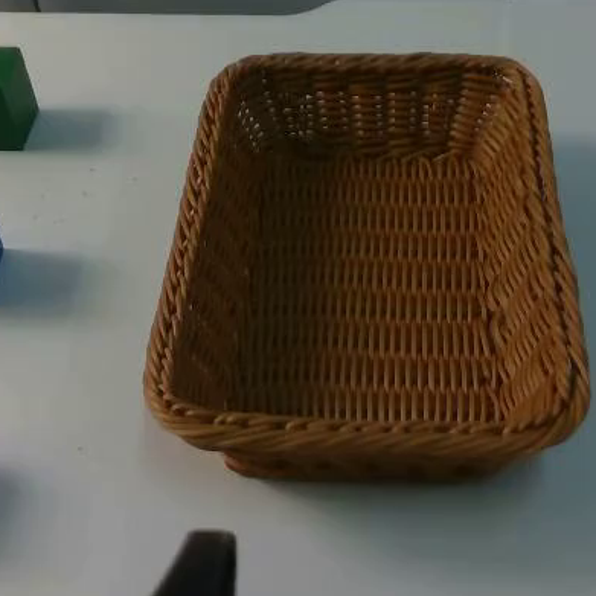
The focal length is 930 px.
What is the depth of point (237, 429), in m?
0.396
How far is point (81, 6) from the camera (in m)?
0.830
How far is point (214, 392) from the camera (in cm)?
46.8
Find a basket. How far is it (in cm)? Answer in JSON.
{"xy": [365, 278], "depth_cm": 53.7}
